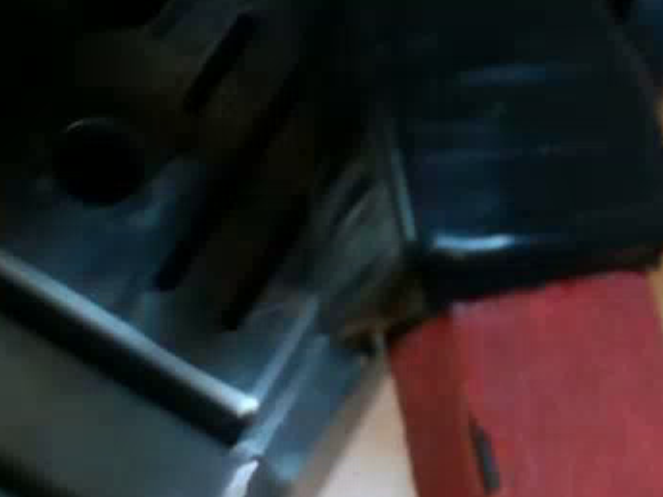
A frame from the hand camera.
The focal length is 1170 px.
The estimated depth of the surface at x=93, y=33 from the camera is twenty-five centimetres.
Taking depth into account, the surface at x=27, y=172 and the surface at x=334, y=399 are eight centimetres apart.
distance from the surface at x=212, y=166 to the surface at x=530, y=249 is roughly fourteen centimetres
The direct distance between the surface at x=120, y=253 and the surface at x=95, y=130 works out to three centimetres.
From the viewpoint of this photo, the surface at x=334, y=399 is twenty-four centimetres away.
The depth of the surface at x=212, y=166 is twenty-five centimetres.
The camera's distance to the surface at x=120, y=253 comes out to twenty-three centimetres.
